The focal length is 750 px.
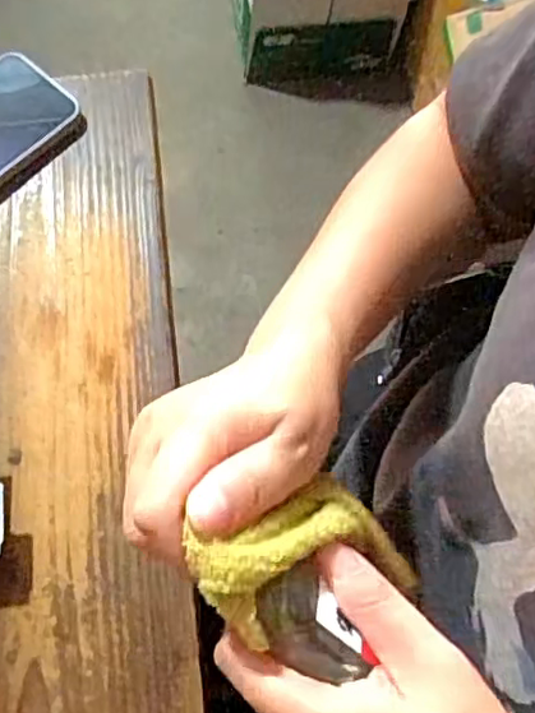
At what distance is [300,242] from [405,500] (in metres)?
0.998

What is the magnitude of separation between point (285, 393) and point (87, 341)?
157mm

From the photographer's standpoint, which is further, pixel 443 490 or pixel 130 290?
pixel 130 290

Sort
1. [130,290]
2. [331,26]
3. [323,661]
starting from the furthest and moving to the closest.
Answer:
[331,26] > [130,290] > [323,661]

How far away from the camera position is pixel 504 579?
31.7 centimetres

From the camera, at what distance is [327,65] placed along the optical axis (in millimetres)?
1442

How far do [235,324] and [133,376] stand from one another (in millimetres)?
875

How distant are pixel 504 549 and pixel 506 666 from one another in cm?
5.3

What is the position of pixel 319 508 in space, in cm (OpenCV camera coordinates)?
(1.9, 6.2, 31.3)

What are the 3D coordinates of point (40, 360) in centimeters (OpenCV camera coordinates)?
(-13.1, 0.2, 41.4)

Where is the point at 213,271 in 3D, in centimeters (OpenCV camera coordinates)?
(-10.3, -15.0, 131.4)

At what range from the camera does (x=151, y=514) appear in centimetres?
26.4

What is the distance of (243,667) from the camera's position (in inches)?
10.96

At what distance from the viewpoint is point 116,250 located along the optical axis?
1.448ft

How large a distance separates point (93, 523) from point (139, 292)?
0.442 feet

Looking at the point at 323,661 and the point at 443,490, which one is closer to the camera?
the point at 323,661

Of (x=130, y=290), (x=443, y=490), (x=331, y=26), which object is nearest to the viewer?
(x=443, y=490)

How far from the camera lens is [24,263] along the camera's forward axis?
0.436 metres

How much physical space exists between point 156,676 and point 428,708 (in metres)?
0.142

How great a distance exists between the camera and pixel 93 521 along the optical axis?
384mm

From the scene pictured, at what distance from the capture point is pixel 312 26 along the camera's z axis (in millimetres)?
1355

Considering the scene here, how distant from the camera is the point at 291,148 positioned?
1.447 meters

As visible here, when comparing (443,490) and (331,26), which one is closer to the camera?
(443,490)
